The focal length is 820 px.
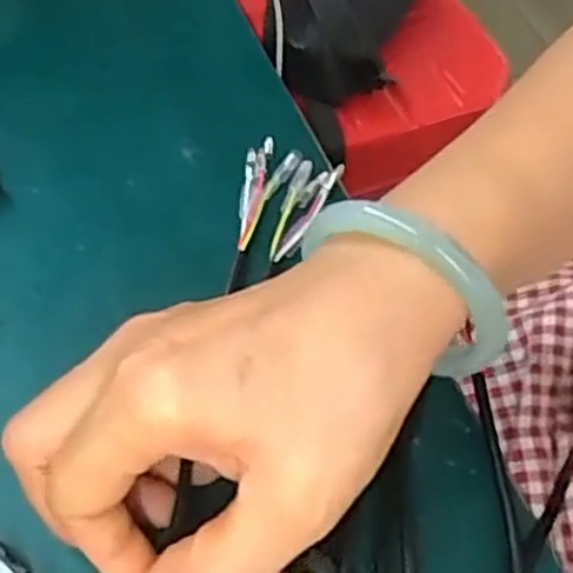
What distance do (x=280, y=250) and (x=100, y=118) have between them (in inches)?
4.50

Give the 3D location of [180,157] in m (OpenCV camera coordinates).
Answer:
(-0.046, -0.057, 0.352)

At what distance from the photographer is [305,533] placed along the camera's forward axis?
0.227 metres

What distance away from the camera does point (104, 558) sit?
0.788 feet

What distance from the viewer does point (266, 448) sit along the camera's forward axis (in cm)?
22.2

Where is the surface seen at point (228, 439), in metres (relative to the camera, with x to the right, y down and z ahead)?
(-0.016, 0.039, 0.220)

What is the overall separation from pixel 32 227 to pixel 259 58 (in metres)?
0.144

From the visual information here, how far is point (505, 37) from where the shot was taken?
1576mm

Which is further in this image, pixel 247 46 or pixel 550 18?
pixel 550 18

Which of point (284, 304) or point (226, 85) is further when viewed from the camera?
point (226, 85)

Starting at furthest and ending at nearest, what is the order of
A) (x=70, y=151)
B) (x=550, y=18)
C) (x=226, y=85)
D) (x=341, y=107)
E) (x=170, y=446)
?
(x=550, y=18) → (x=341, y=107) → (x=226, y=85) → (x=70, y=151) → (x=170, y=446)

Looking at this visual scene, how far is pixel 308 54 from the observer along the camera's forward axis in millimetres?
630

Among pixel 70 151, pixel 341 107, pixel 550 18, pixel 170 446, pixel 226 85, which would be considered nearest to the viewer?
pixel 170 446

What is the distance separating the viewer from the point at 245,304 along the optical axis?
0.241m

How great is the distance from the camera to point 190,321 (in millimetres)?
232

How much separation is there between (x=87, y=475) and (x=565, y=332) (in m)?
0.281

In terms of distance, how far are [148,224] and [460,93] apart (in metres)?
0.428

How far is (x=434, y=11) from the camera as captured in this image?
28.90 inches

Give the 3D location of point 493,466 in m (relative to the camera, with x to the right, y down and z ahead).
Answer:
(0.068, 0.059, 0.300)

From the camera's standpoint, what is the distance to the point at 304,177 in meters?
0.350

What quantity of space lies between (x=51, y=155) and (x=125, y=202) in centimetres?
4.4

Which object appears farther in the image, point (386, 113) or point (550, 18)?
point (550, 18)
